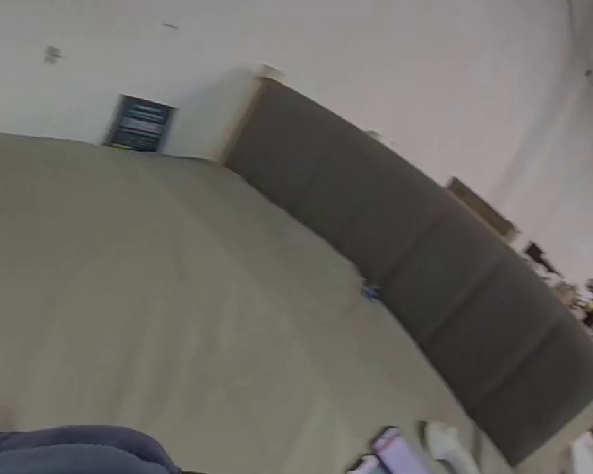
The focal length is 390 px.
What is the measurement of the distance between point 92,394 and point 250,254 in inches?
18.44

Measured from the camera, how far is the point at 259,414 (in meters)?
0.44

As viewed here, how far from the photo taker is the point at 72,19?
0.74 m

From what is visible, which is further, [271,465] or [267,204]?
[267,204]

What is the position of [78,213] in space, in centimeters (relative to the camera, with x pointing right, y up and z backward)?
(-33.4, 4.6, -55.1)

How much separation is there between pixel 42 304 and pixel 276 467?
1.055 feet

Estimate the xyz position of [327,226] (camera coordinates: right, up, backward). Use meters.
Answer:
(0.071, 0.025, -0.899)

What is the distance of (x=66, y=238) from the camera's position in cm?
47.9

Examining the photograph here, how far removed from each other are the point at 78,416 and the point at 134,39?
941mm

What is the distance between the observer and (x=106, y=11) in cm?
79.3

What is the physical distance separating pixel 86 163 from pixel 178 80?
0.46 meters

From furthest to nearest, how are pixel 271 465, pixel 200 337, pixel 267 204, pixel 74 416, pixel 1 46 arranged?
1. pixel 267 204
2. pixel 1 46
3. pixel 200 337
4. pixel 271 465
5. pixel 74 416

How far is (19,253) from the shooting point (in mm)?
397

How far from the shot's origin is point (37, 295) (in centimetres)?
36.4

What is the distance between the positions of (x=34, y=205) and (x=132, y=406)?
36.1cm

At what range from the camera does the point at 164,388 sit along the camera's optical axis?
14.88 inches

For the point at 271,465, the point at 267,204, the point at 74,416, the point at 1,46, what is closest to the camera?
the point at 74,416

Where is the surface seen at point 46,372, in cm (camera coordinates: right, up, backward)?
(-22.7, -12.3, -29.5)

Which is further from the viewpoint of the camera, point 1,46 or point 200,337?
point 1,46

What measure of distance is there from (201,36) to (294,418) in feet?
3.32

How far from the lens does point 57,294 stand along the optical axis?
383mm

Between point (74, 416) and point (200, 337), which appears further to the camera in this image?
point (200, 337)

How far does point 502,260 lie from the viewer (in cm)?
71.5
